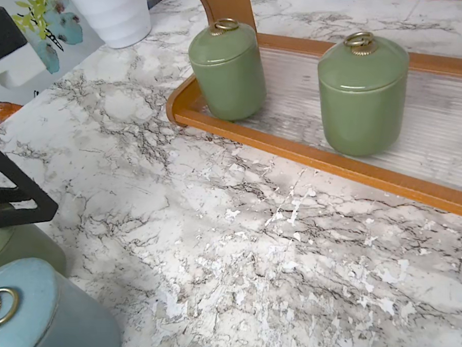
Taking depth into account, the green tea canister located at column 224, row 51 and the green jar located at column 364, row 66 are 143 mm apart.
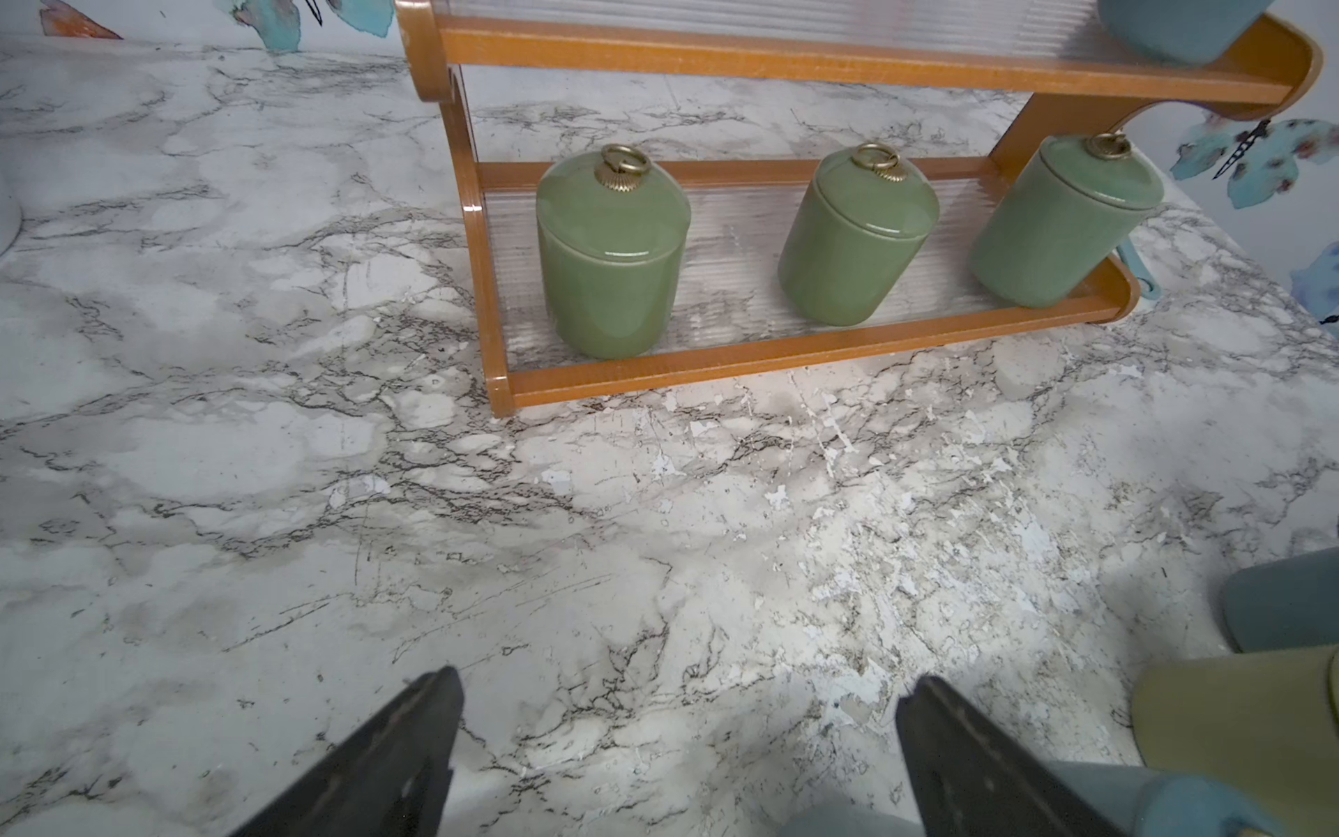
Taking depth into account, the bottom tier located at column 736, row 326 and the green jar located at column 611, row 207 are 136 mm apart.
